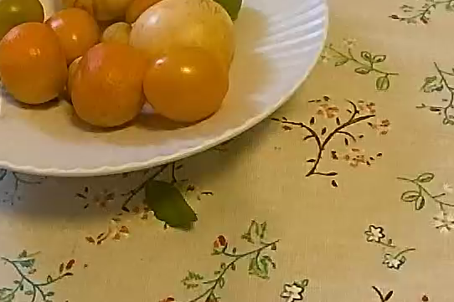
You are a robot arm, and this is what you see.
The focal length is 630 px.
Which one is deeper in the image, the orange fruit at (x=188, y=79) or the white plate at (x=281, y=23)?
I think the white plate.
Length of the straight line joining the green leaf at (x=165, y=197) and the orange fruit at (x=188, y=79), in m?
It comes to 0.057 m.
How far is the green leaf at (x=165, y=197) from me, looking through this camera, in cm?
Its depth is about 27.3 cm.
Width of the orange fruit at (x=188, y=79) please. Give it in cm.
roughly 3.5 cm
